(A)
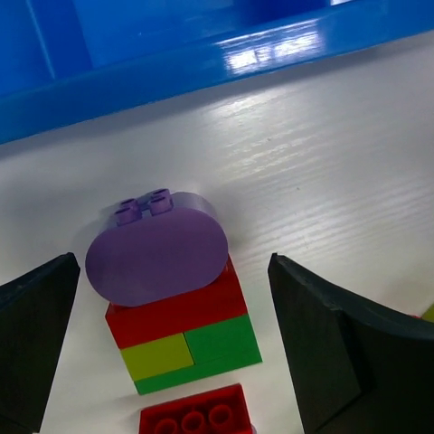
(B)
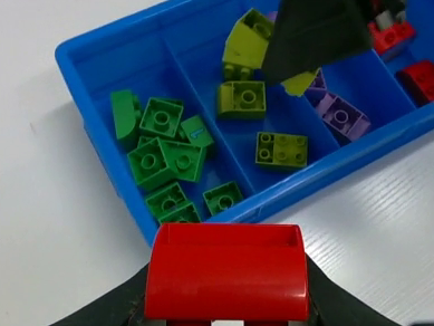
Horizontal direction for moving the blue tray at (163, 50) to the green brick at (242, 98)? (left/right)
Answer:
right
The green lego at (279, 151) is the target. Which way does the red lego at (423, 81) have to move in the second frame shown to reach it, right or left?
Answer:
left
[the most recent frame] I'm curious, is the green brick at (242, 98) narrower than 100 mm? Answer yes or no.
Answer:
yes
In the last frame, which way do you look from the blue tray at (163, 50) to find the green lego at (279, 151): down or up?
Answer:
down
